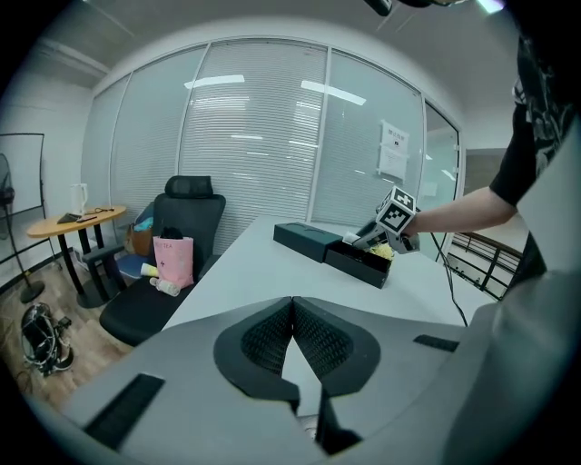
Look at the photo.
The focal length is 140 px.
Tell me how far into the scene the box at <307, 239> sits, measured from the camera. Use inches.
18 in
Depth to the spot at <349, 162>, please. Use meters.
0.99 m
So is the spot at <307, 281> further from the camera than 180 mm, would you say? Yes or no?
Yes
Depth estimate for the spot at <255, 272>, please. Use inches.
14 in
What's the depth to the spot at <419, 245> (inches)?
11 in
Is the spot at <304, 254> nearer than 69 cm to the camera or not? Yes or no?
Yes
